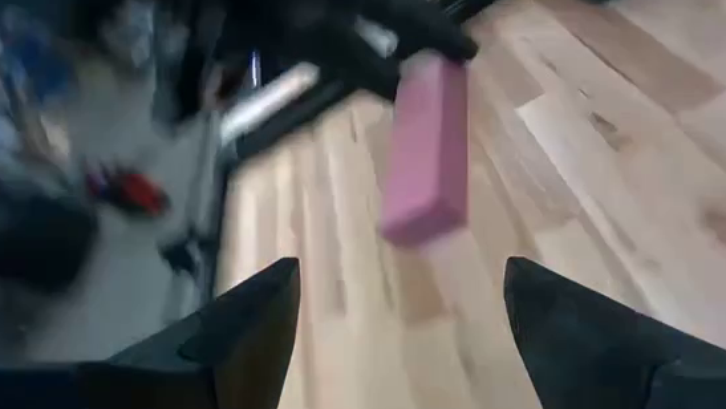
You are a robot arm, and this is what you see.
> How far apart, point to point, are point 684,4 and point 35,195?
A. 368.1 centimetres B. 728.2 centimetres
A
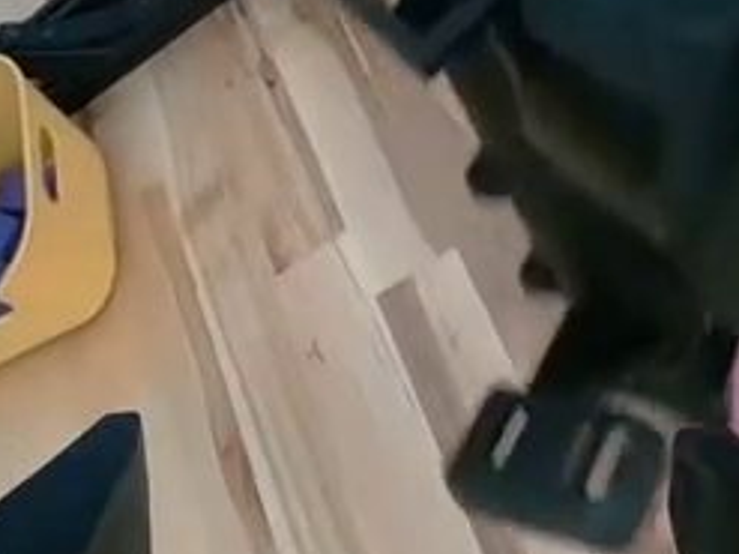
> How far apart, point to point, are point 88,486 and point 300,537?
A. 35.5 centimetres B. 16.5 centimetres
A
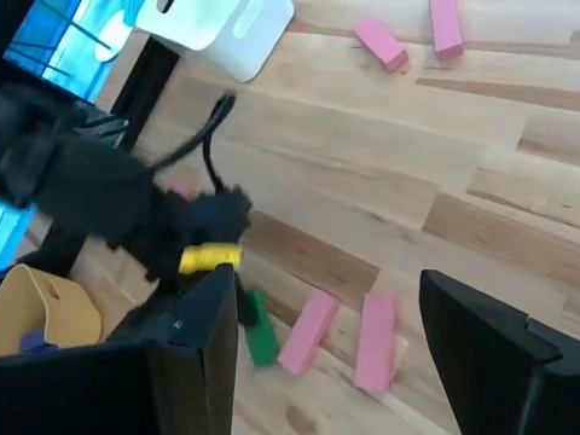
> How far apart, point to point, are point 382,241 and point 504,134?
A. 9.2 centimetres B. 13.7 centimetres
B
